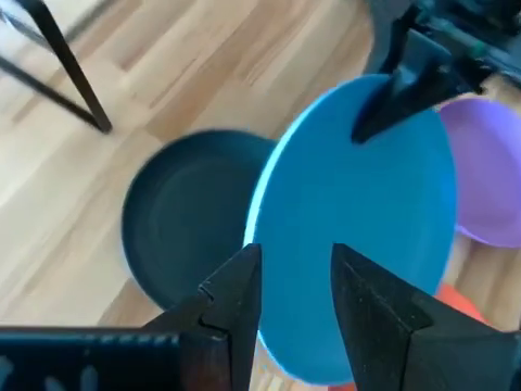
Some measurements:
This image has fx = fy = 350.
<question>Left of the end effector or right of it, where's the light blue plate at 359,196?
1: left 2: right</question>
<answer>2: right</answer>
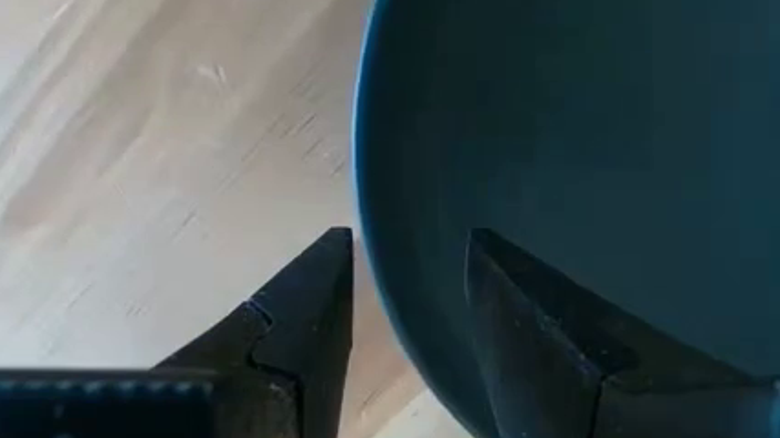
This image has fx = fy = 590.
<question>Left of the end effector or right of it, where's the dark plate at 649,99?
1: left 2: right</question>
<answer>2: right</answer>
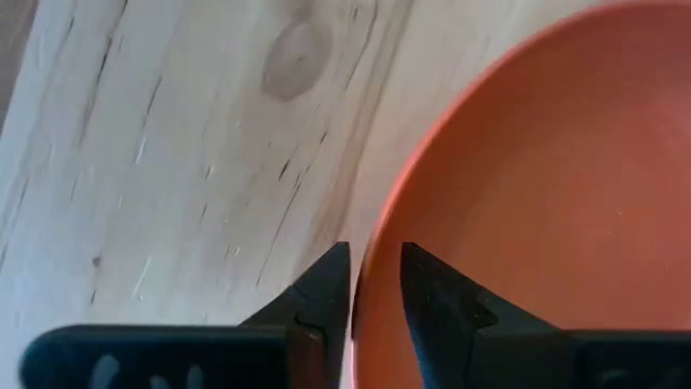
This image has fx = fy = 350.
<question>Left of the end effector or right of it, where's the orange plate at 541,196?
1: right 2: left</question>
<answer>1: right</answer>
